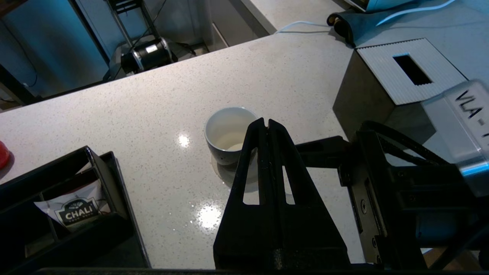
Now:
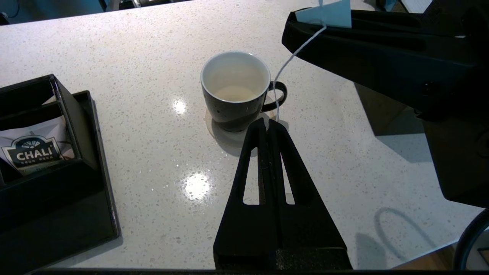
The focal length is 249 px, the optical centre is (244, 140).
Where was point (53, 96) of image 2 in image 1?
[88, 163]
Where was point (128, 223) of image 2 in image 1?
[158, 261]
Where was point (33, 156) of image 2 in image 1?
[78, 214]
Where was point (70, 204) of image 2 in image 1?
[107, 250]
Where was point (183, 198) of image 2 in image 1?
[200, 234]
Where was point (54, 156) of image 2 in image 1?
[94, 212]
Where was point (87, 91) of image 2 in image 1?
[111, 152]
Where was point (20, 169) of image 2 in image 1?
[68, 226]
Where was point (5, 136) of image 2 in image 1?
[57, 202]
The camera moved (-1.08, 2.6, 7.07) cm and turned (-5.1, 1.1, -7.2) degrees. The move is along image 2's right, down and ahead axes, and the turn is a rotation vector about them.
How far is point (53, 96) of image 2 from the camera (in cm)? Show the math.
In image 1: (88, 163)
Lens distortion: small
Corrected for the turn = (88, 163) rotated by (5.1, -1.1, 7.2) degrees = (81, 121)
Parallax in x = 81 − 53 = 28 px
Pixels from centre = 81 − 244 = -163 px
Depth = (focal length × move right − pixels from centre × move ahead) / parallax = (249 × (-1.08) − (-163) × 7.07) / 28 = (-268.92 − (-1152.41)) / 28 = 883.49 / 28 = 31.6 cm
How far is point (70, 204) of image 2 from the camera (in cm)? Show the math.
In image 1: (107, 250)
Lens distortion: small
Corrected for the turn = (107, 250) rotated by (5.1, -1.1, 7.2) degrees = (94, 208)
Parallax in x = 94 − 70 = 24 px
Pixels from centre = 94 − 244 = -150 px
Depth = (focal length × move right − pixels from centre × move ahead) / parallax = (249 × (-1.08) − (-150) × 7.07) / 24 = (-268.92 − (-1060.5)) / 24 = 791.58 / 24 = 33.0 cm
